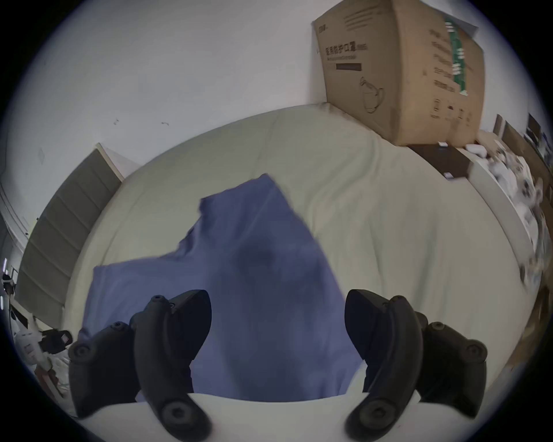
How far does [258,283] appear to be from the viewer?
199 mm

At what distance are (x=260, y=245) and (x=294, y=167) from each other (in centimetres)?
19.8

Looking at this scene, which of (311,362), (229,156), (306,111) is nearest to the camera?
(311,362)

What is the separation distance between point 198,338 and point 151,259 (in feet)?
0.949

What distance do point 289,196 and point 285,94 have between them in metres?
0.741

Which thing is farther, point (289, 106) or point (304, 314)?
point (289, 106)

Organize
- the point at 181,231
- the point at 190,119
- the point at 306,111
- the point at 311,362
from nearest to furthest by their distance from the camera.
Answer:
the point at 311,362
the point at 181,231
the point at 306,111
the point at 190,119

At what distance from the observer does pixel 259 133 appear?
529mm

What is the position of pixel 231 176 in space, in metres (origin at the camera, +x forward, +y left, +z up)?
(0.375, 0.109, 0.108)

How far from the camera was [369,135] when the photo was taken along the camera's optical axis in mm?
390

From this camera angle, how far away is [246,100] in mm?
695

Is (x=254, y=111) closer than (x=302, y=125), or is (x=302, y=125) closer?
(x=302, y=125)

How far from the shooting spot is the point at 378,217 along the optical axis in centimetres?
22.1

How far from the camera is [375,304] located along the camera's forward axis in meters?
0.067

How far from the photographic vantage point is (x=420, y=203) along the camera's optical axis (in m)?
0.217

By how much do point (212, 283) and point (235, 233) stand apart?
84mm

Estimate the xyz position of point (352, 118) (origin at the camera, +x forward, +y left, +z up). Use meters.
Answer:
(0.494, -0.287, 0.385)

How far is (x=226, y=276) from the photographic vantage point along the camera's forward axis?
0.212 metres

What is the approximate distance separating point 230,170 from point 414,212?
41.1cm

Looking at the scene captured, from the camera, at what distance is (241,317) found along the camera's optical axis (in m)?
0.174

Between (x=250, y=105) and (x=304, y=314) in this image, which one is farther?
(x=250, y=105)

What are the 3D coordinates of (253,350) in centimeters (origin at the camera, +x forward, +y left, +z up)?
(14.7, 2.6, -14.7)

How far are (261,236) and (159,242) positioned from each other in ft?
0.773
